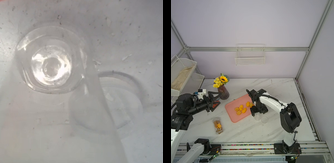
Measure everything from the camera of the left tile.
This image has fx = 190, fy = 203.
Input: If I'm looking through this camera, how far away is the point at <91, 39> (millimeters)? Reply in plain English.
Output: It's 150 millimetres away.
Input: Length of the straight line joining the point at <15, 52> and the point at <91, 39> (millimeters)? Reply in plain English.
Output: I get 62 millimetres.
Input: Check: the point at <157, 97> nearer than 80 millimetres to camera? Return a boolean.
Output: false
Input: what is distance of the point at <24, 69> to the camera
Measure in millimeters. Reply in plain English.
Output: I'd estimate 153 millimetres.
